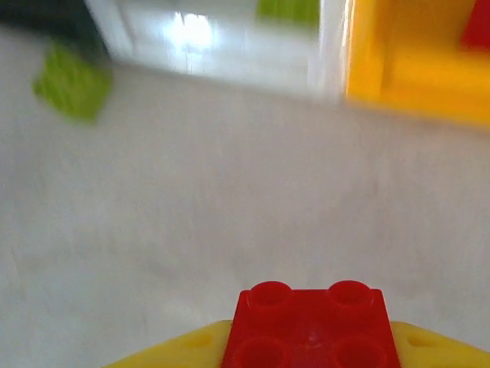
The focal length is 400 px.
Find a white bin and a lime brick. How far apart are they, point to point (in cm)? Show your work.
White bin: at (217, 43), depth ~ 17.7 cm
Lime brick: at (71, 84), depth ~ 22.1 cm
Offset in the image plane ~ 9.1 cm
Depth offset = 22.1 - 17.7 = 4.4 cm
Distance = sqrt(offset in the image plane**2 + depth offset**2) = sqrt(9.1**2 + 4.4**2) = 10.1 cm
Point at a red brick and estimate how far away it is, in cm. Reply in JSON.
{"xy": [310, 350], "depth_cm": 6.8}
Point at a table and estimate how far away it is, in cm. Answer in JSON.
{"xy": [289, 202], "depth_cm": 21.4}
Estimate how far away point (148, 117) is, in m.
0.23
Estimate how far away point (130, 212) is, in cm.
23.7
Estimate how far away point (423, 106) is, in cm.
16.5
